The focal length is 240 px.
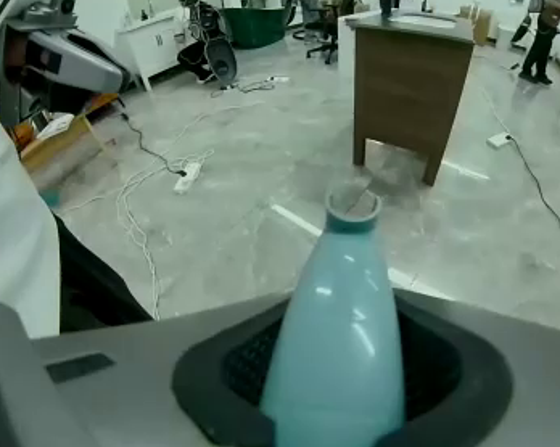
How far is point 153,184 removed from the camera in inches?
59.79

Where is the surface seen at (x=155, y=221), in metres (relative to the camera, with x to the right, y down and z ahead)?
(-0.671, 0.004, 1.326)

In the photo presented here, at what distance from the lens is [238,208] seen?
1.261 metres

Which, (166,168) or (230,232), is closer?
(230,232)

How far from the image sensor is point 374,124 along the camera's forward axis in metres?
1.008

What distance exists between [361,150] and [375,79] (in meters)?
0.413

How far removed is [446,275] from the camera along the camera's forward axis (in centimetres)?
81.9

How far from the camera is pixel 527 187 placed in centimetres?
90.8

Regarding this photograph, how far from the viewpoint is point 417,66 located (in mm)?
682

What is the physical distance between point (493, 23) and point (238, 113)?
503.5cm

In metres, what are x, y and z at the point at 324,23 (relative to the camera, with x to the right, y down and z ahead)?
(0.370, -2.174, 2.082)

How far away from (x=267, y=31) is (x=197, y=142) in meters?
2.720

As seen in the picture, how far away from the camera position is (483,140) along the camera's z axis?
1190mm

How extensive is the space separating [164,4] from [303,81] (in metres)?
2.598

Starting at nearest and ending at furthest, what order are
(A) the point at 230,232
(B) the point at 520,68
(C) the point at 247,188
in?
(A) the point at 230,232 → (C) the point at 247,188 → (B) the point at 520,68

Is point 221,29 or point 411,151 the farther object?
point 221,29

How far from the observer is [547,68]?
5.883ft

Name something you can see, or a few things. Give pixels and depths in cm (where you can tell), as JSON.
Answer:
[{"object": "teal handle", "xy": [333, 341]}, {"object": "brown desk", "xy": [406, 94], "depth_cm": 79.6}]
